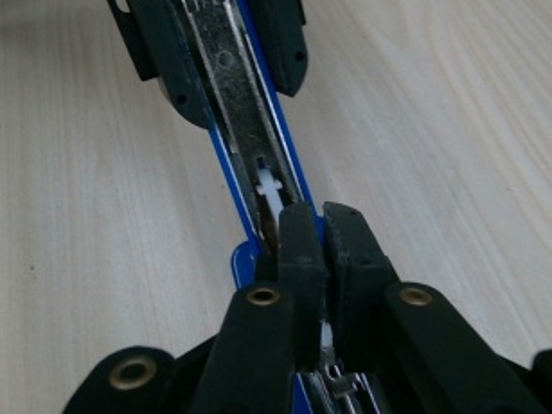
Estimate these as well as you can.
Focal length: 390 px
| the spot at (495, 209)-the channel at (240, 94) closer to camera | The channel at (240, 94) |
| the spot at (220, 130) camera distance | 12.0 centimetres |
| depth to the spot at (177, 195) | 18.5 centimetres |
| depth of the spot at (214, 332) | 16.1 centimetres |
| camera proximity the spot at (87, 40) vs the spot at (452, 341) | The spot at (452, 341) |
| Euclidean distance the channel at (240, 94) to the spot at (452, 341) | 8.8 centimetres |
